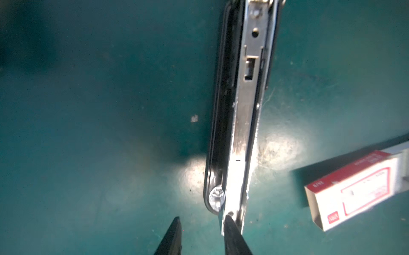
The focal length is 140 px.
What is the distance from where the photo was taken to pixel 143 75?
4.14 inches

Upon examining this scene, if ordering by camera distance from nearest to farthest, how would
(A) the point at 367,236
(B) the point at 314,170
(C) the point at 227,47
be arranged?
(C) the point at 227,47
(B) the point at 314,170
(A) the point at 367,236

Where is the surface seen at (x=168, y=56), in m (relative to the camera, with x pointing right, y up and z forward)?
(-0.024, 0.053, 0.102)

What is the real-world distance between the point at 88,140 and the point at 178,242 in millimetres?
106

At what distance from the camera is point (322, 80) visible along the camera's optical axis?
106mm

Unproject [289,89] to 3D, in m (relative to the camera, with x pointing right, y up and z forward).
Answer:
(0.066, 0.033, 0.108)

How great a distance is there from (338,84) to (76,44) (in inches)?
7.50

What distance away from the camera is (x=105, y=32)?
97 millimetres

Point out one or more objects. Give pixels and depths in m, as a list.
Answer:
- stapler (244, 124): 0.092 m

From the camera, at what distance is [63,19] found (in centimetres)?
9.5

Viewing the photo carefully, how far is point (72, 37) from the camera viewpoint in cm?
9.8

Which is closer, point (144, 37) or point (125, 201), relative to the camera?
point (144, 37)

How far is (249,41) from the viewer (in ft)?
0.27

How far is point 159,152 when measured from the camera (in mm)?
124

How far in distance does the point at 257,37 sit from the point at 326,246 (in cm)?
21.0

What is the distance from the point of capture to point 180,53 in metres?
0.10

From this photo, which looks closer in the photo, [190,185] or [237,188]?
[237,188]

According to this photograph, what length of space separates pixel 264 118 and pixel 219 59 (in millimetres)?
55
